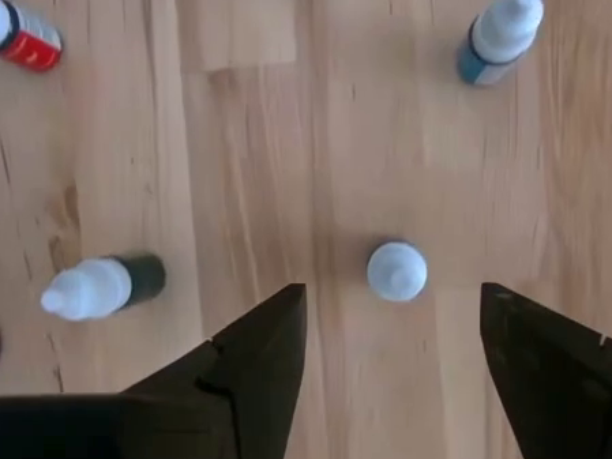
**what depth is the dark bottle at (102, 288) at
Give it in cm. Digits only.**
13.7

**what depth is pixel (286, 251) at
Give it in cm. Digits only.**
16.5

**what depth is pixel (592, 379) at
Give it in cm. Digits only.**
5.9

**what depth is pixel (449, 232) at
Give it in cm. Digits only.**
15.6

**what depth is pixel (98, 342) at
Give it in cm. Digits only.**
17.6

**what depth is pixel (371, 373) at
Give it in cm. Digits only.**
16.1

